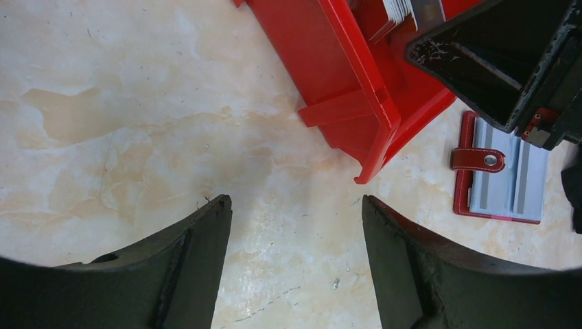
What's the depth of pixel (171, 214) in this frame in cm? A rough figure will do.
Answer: 17cm
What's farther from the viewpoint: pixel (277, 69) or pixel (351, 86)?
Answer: pixel (277, 69)
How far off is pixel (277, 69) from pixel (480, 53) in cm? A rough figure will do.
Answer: 12cm
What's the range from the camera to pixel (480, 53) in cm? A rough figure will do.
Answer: 15cm
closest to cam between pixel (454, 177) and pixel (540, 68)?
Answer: pixel (540, 68)
